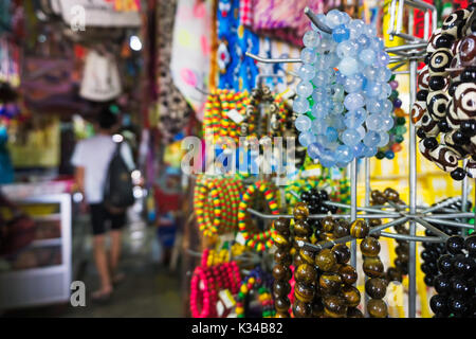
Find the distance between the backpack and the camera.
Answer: 10.6 feet
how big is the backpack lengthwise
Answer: 1.4 feet
